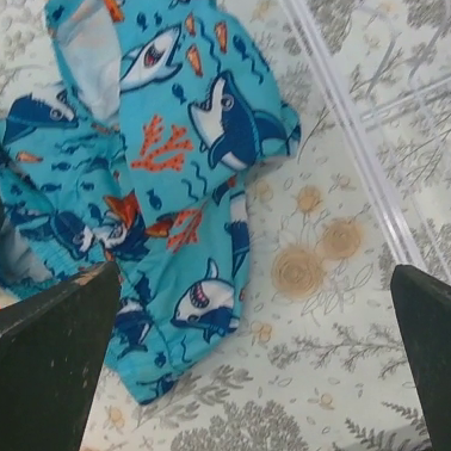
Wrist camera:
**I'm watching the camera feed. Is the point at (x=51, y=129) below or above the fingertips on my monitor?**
above

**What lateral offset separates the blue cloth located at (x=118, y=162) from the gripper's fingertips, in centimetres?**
left by 10.6 centimetres

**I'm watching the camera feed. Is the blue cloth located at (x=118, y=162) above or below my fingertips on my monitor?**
above

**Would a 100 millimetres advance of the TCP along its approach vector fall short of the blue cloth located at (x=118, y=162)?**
yes

